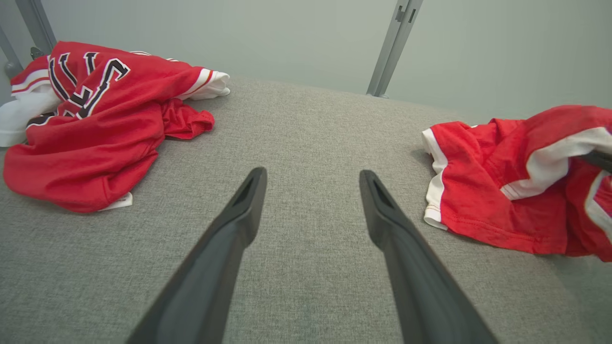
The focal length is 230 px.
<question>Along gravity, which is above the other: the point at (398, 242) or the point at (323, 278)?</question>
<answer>the point at (398, 242)</answer>
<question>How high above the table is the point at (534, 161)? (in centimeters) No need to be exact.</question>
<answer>7 cm</answer>
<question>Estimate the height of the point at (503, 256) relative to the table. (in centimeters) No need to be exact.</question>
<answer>0 cm</answer>
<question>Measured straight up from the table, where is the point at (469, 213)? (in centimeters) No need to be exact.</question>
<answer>2 cm</answer>
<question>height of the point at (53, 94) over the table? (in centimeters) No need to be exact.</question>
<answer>2 cm</answer>
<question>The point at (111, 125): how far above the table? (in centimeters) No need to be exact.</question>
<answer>4 cm</answer>
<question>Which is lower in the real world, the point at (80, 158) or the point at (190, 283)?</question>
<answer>the point at (80, 158)</answer>
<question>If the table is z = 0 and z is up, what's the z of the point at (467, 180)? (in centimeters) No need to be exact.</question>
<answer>3 cm</answer>
